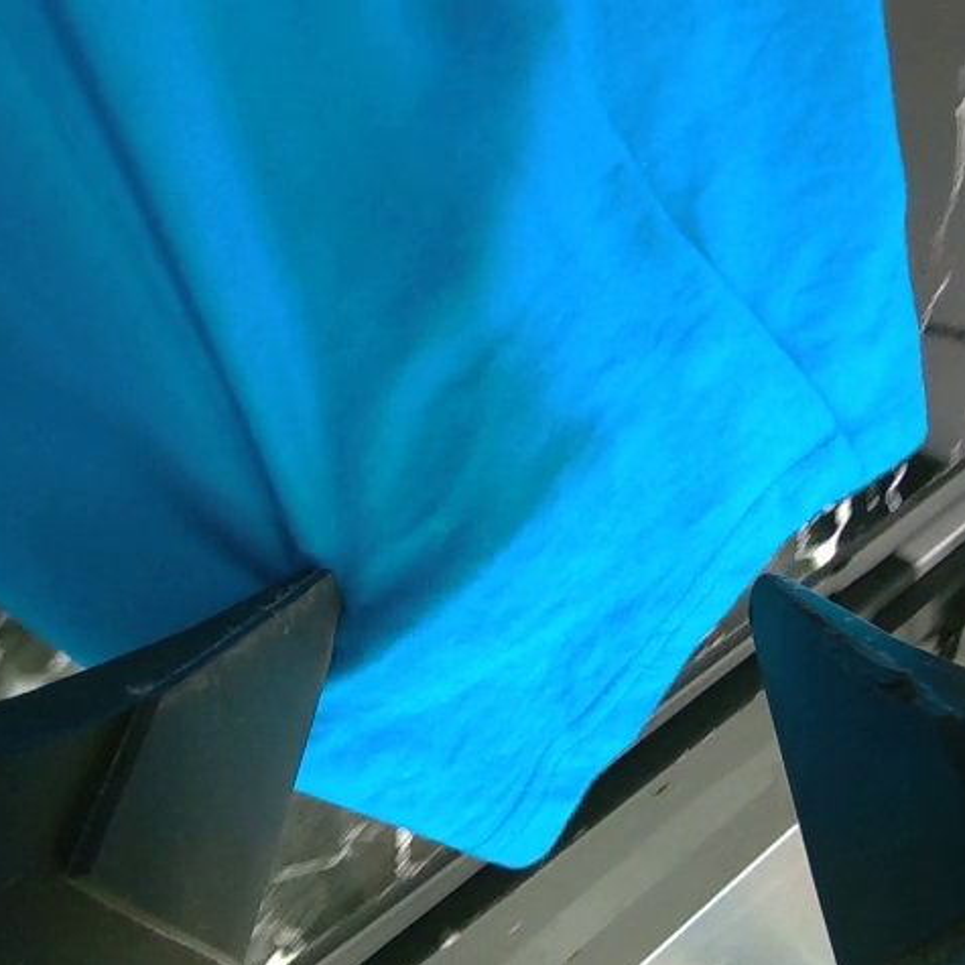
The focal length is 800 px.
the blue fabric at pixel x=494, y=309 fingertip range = 53 mm.
